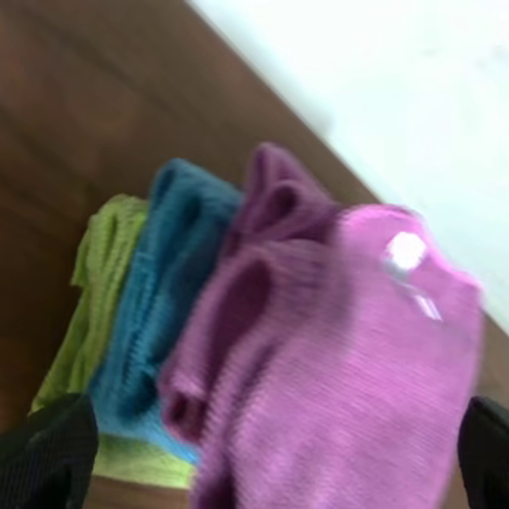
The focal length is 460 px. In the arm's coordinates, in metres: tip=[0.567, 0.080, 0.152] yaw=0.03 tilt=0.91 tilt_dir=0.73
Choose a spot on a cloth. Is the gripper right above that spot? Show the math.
Cloth: at (195, 200)
Spot straight below the gripper: (25, 347)
Error right in the image ≈ 0.039 m
Error up in the image ≈ 0.064 m
Image right, in the arm's axes = (cos(yaw), sin(yaw)) = (cos(0.03), sin(0.03)) = (1.000, 0.030)
Image up, in the arm's axes = (-sin(yaw), cos(yaw)) = (-0.030, 1.000)
Move = error right × image right + error up × image up = 0.039 × (1.000, 0.030) + 0.064 × (-0.030, 1.000) = (0.037, 0.065) m
Goal = tip + move = (0.567, 0.080) + (0.037, 0.065) = (0.604, 0.145) m
Length of the move = √(0.037² + 0.065²) = 0.075 m
Lined up (within 0.02 m)? 0.075 ≥ 0.02, so no
